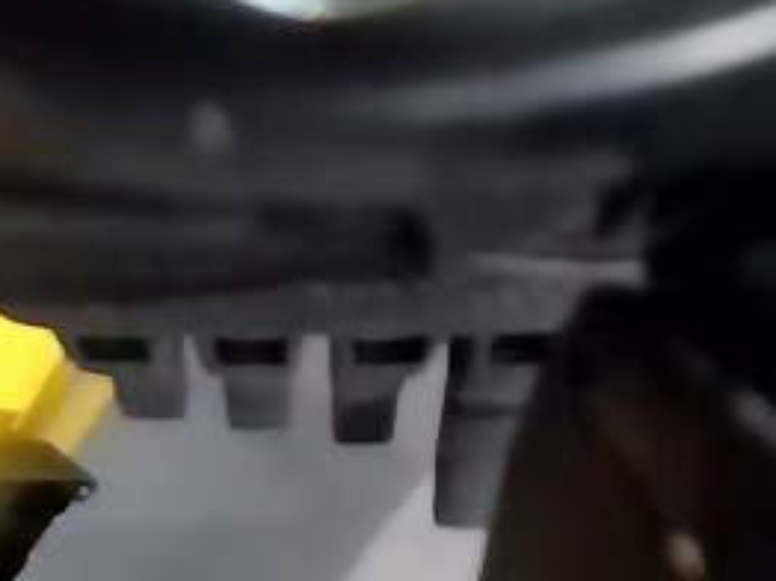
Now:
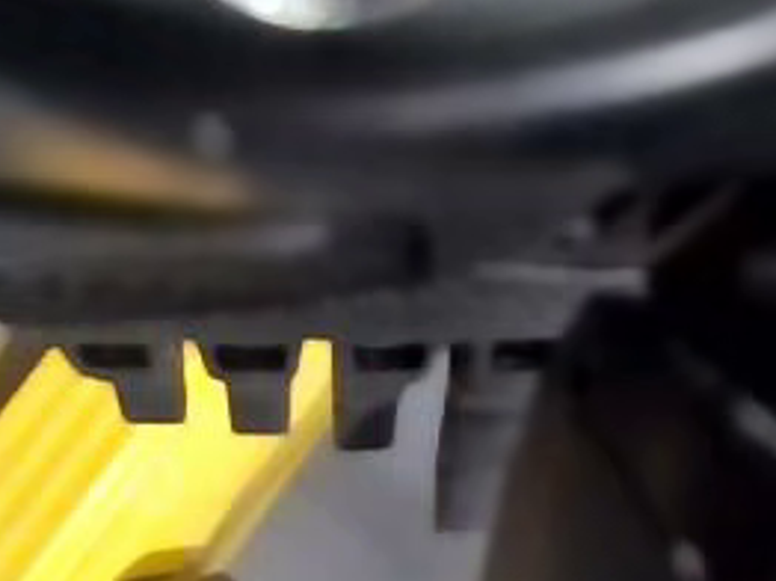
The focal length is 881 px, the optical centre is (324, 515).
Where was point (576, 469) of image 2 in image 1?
on the gripper
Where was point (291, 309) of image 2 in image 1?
on the gripper
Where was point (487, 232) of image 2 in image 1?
on the gripper
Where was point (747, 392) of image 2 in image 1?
on the gripper
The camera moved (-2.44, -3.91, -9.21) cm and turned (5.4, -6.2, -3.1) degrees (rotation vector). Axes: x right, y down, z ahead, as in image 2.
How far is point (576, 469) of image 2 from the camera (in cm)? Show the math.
Same point in image 1: it moves with the camera, so can't triangulate
Depth by eye ≈ 5.0 cm
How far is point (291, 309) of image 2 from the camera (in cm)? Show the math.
Same point in image 1: it moves with the camera, so can't triangulate
Depth by eye ≈ 7.1 cm
